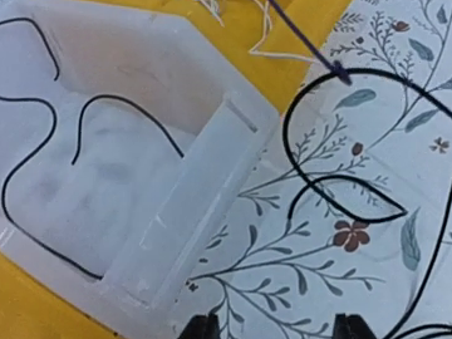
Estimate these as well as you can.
- Would the centre of the photo get closer to the translucent white plastic bin near 122,181 if the translucent white plastic bin near 122,181 were nudged slightly rightward?
= yes
- Which way, left or right, should you tell someone standing behind the camera and facing the same way to turn so the translucent white plastic bin near 122,181 is straight ahead?
= left
